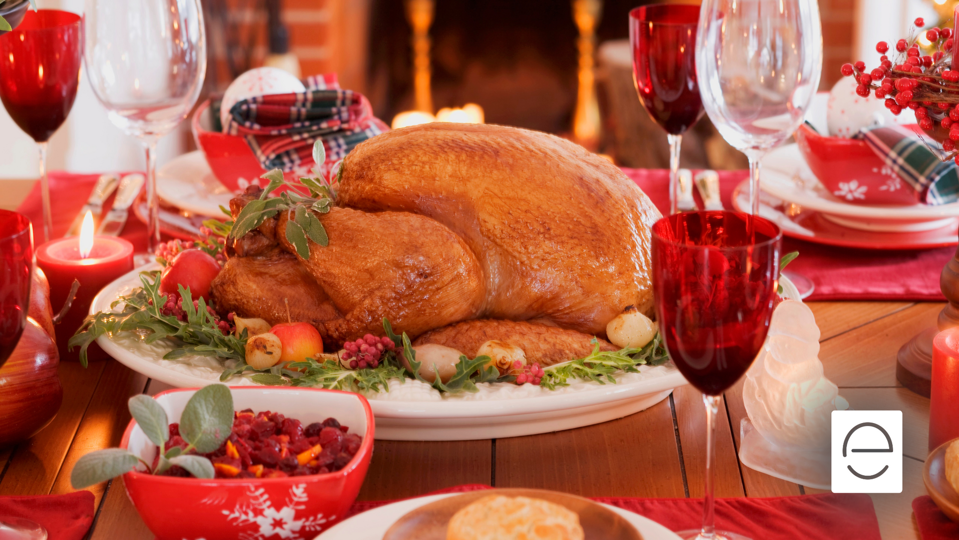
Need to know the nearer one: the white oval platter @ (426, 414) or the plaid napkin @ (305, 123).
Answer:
The white oval platter is nearer the lens.
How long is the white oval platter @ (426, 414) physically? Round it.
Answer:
I'd put the white oval platter @ (426, 414) at 18 inches.
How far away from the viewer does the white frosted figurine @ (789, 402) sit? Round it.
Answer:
Estimated at 43 inches.
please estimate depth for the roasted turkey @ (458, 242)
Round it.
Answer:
Roughly 48 inches.
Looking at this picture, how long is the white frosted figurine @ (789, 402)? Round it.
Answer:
I'd say 5 inches.
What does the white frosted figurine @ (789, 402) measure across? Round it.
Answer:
I'd estimate 3 inches.
